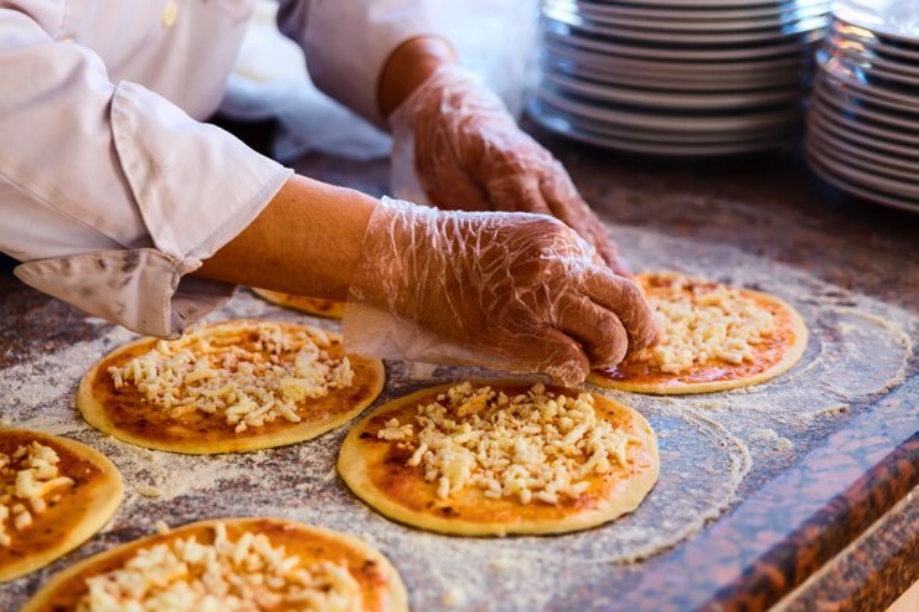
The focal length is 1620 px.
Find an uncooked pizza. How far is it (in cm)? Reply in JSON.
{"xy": [502, 458], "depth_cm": 94.5}
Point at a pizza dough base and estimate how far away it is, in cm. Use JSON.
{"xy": [464, 527], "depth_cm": 88.7}
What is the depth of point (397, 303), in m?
0.986
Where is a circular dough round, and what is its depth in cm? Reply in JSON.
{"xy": [473, 504], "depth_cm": 90.7}
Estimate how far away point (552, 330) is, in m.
0.978
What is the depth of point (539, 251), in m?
0.971
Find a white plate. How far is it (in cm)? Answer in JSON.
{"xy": [677, 52], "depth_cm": 132.3}
